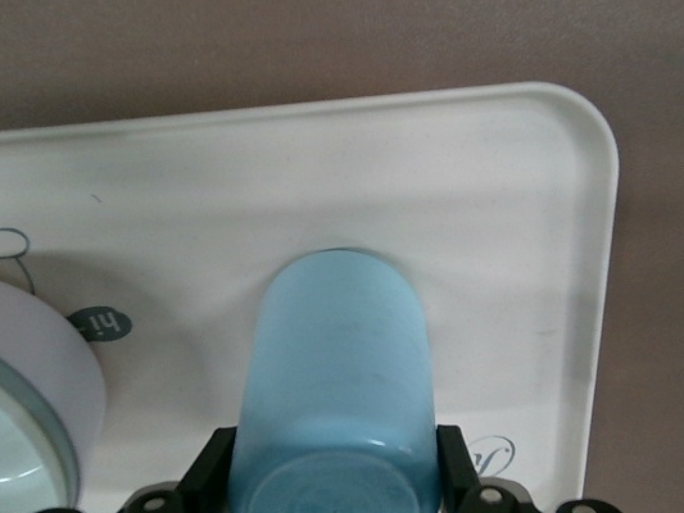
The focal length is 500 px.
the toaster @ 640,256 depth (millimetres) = toaster not found
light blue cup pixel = 336,396
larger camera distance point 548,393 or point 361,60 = point 548,393
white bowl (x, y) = 13,396
